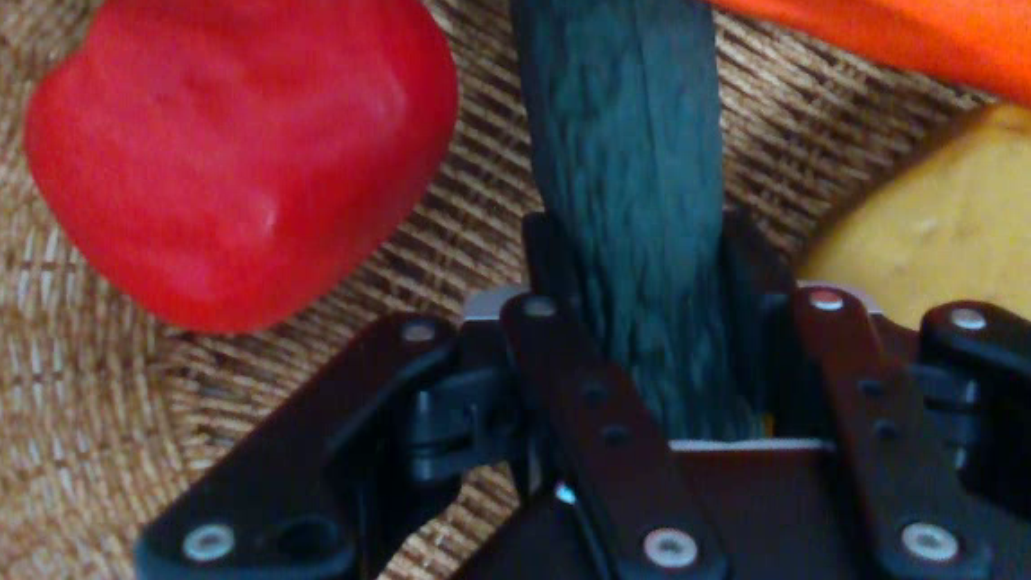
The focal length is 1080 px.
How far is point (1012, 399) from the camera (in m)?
0.137
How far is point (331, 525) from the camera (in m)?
0.105
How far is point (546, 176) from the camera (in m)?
0.184
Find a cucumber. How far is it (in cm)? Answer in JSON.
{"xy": [625, 151], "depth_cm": 17.4}
